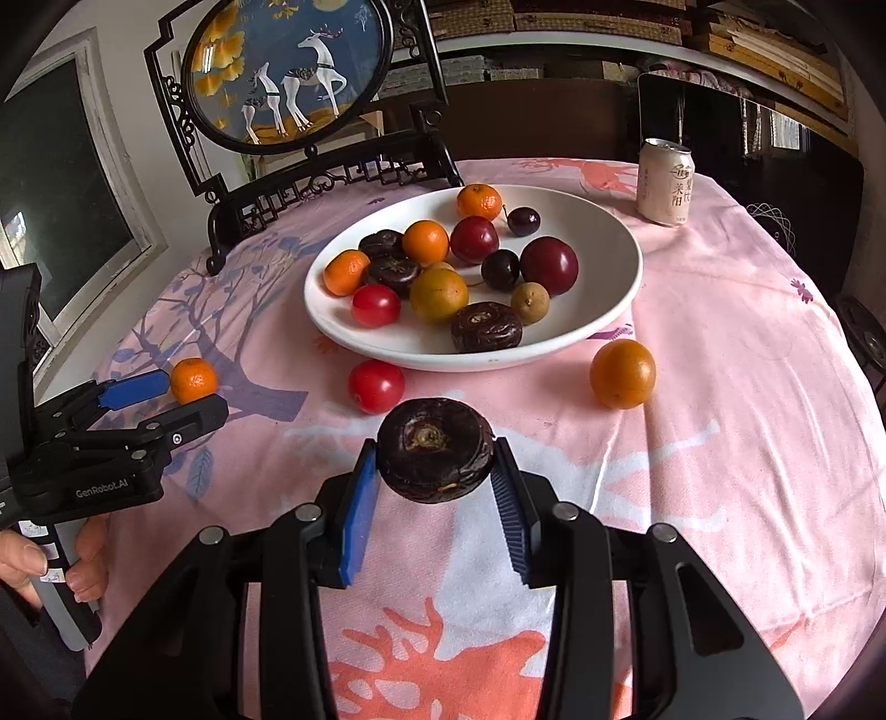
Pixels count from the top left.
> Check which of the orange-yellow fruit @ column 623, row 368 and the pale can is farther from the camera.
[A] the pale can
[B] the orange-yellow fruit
[A]
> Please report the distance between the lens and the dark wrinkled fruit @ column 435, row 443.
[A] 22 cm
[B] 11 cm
[B]
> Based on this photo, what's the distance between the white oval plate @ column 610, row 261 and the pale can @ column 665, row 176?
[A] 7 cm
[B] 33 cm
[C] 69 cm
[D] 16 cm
[D]
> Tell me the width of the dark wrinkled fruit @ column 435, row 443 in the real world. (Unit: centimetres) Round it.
4 cm.
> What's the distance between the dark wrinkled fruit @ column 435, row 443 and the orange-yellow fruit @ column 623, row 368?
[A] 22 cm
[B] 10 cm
[B]
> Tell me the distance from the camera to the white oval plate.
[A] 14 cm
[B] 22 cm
[B]
